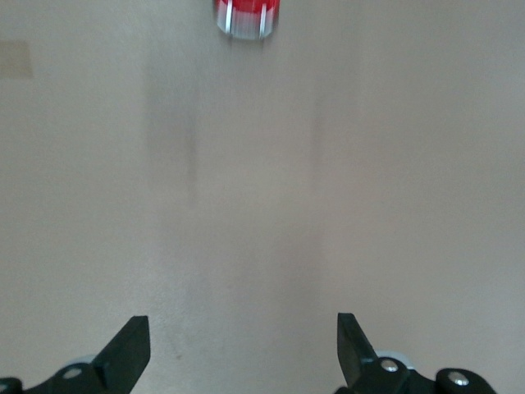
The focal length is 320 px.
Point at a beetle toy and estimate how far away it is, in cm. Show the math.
Location: (247, 19)
Edge pixels: (215, 20), (277, 20)
Size in pixels = 277 - 215 = 62 px
Actual size ≈ 4.4 cm
Distance from the camera = focal length × actual size / size in pixels = 320 × 4.4 / 62 = 22.7 cm
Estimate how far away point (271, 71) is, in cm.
23.2
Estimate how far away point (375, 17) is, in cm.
24.0
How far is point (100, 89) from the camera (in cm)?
21.3
